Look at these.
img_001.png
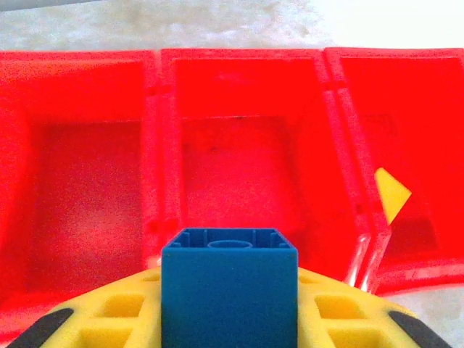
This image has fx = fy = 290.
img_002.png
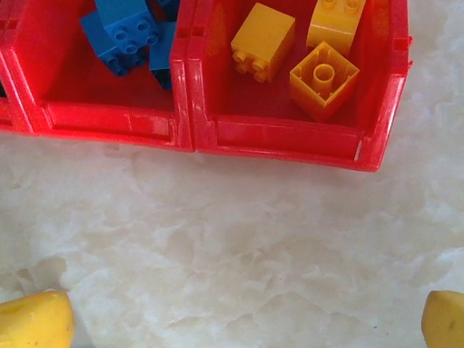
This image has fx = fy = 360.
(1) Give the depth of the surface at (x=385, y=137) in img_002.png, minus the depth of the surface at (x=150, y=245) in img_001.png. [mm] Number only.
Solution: 53
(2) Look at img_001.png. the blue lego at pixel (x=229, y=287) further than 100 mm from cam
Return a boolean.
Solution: False
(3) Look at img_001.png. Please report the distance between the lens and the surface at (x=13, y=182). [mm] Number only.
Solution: 206
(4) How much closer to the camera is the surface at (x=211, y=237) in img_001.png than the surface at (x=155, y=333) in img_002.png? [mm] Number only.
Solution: 159
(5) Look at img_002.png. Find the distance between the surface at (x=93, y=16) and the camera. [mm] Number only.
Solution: 274
